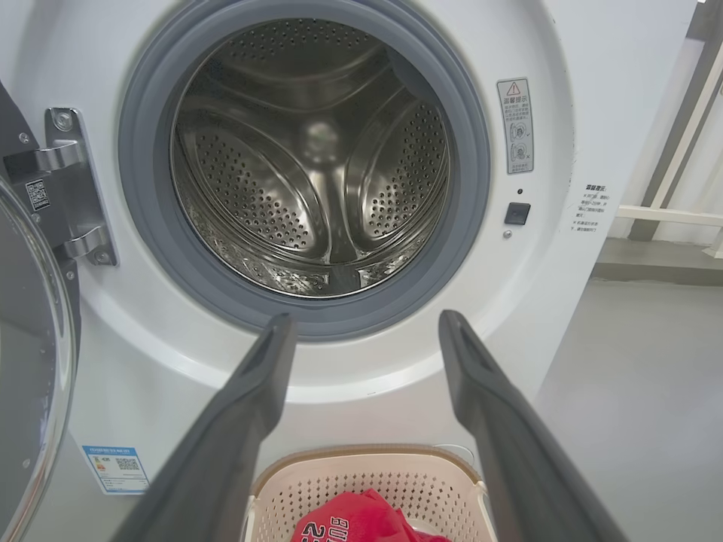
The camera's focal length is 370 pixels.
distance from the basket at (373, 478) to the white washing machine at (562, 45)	20 in.
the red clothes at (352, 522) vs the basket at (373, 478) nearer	The red clothes.
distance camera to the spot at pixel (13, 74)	10 in.
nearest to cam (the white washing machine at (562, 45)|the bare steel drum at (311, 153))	The white washing machine.
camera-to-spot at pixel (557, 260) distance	15 in.
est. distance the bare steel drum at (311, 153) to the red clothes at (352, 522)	21 in.
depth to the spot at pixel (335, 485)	19 in.
